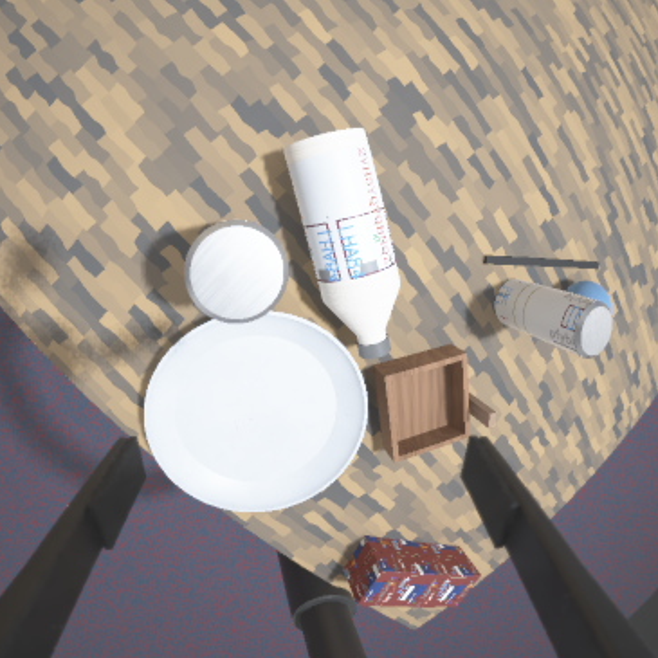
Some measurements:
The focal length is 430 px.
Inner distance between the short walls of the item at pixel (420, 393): 0.089 meters
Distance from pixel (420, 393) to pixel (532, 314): 0.144 meters
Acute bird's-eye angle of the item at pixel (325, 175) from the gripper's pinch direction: 75 degrees
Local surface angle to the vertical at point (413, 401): 90 degrees
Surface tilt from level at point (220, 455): 0 degrees
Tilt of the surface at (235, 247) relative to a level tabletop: 0 degrees
